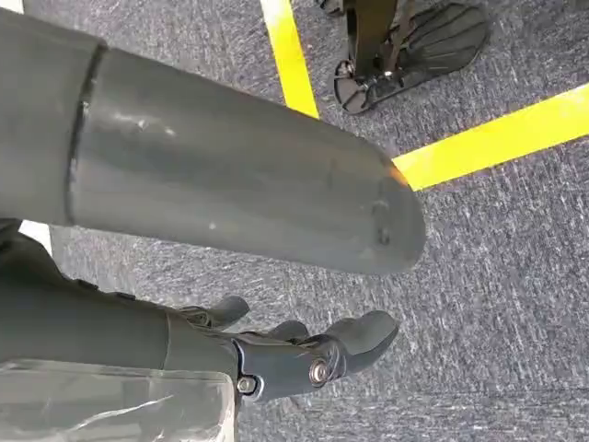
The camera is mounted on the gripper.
true distance the point at x=510, y=91 to the point at x=214, y=262 (cm):
61.9
the point at x=484, y=152 depth from viewpoint (cm):
55.0
the point at x=74, y=259 behind the point at x=256, y=74 (depth) (cm):
39.6
